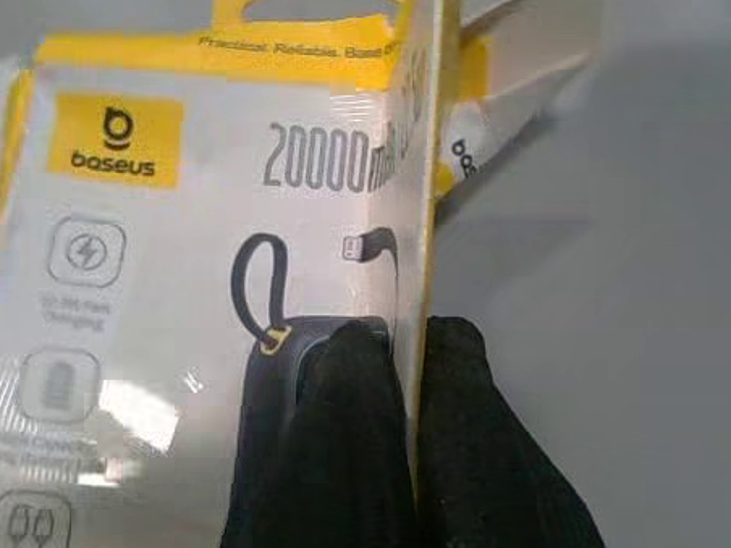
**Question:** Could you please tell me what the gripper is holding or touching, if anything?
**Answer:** The edge of a white and yellow package

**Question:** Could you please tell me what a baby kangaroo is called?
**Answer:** A joey

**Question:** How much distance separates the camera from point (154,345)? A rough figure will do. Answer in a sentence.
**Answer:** That's 12 cm.

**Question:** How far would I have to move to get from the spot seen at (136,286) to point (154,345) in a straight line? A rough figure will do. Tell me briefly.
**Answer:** About 1 cm apart.

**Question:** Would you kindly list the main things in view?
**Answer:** White and yellow Baseus packaging, dark gripper fingers, grey surface

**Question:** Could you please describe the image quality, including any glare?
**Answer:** The image is somewhat soft and grainy, with bright glare on the glossy surface at the lower left.

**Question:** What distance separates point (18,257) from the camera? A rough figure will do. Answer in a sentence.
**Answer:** It's 11 cm away.

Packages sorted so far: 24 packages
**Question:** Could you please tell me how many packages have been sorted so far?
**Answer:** 24 packages

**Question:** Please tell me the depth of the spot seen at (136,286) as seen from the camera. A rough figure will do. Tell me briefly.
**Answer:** Somewhere near 12 cm.

